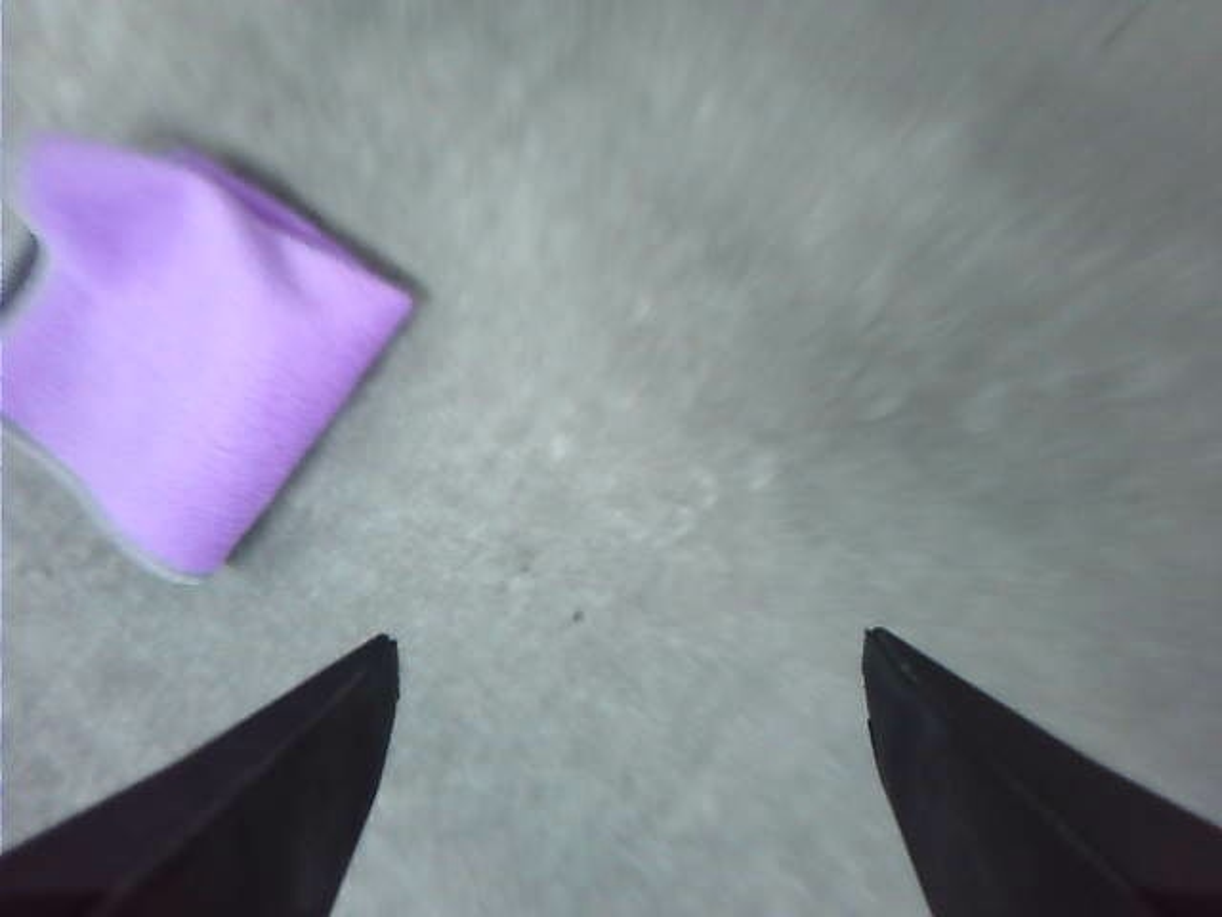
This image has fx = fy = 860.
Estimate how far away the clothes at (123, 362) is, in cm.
30.6
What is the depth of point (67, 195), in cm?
31.0
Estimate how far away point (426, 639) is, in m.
0.288
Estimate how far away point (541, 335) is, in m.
0.289
